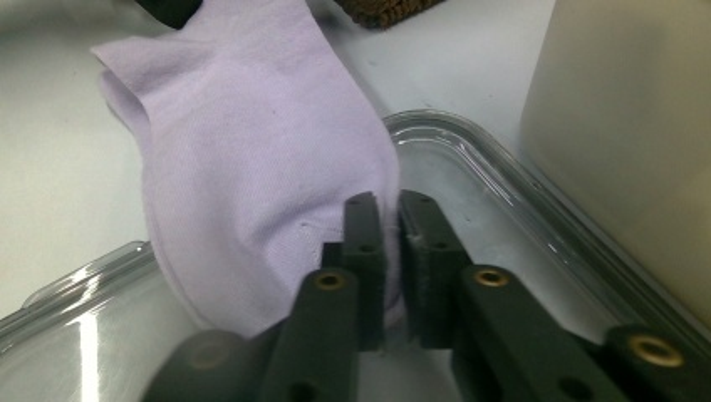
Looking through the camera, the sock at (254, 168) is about 116mm away.
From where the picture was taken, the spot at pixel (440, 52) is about 164mm away.
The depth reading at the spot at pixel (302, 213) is 105mm.
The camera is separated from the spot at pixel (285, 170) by 114mm.
